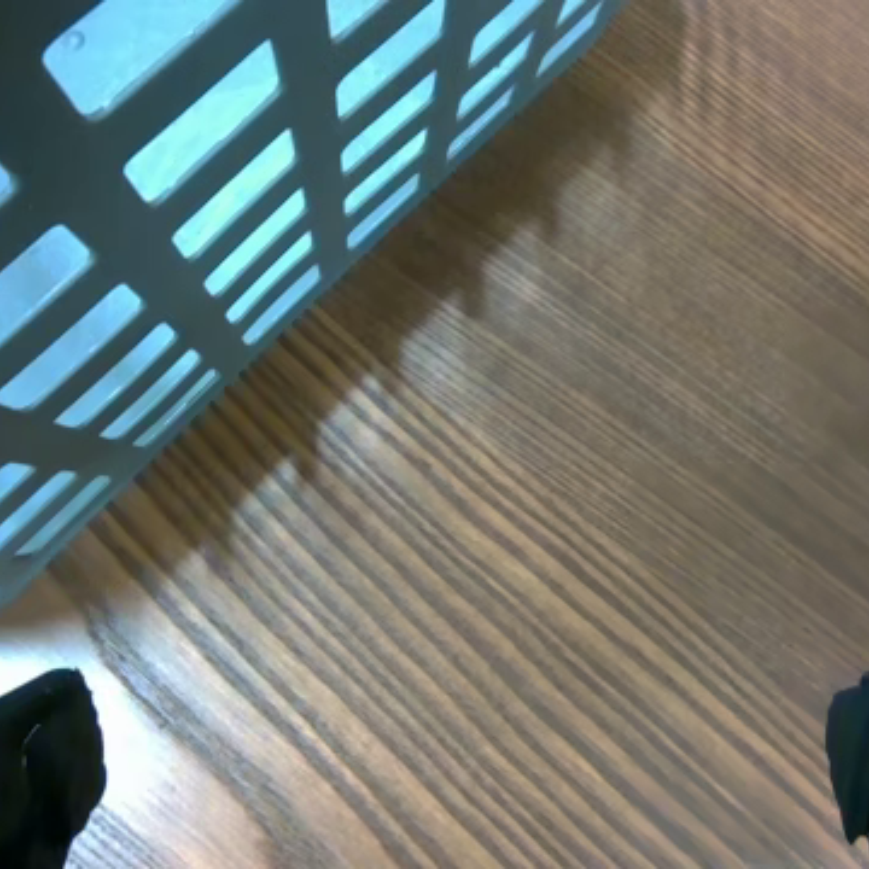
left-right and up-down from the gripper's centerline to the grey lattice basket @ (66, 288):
left: 0.059 meters; up: 0.042 meters
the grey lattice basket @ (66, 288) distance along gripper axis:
0.040 meters
